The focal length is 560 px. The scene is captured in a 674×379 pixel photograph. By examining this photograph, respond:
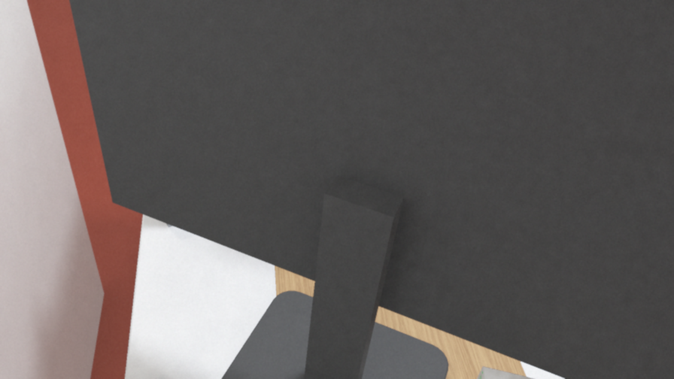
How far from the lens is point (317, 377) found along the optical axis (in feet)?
1.858

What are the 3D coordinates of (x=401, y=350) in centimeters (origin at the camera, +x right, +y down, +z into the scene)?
(7.4, 18.4, 63.5)

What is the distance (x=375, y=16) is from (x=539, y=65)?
0.340 ft

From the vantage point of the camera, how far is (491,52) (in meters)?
0.333

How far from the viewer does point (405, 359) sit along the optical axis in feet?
2.055

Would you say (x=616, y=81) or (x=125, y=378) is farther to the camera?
(x=125, y=378)

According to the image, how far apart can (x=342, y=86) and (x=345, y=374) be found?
0.978ft

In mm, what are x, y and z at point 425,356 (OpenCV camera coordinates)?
(101, 190, 632)

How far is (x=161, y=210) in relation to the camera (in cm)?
55.1

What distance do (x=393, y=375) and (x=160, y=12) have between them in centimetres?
43.4

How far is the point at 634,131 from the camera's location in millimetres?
327

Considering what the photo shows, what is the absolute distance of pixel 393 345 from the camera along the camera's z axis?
63.8 cm

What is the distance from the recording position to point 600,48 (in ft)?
1.010

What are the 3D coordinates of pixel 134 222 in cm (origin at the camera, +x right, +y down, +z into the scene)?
(-62.5, 10.3, 171.3)

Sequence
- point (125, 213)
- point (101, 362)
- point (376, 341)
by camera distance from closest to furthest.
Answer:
point (376, 341) < point (101, 362) < point (125, 213)

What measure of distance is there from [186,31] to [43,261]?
0.772 metres

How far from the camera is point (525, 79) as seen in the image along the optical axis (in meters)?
0.334

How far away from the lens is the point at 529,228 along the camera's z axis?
1.294ft

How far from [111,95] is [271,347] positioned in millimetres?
317

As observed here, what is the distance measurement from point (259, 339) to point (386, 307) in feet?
0.626

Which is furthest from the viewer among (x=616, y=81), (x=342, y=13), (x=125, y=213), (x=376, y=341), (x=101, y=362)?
(x=125, y=213)

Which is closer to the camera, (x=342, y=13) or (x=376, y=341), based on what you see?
(x=342, y=13)
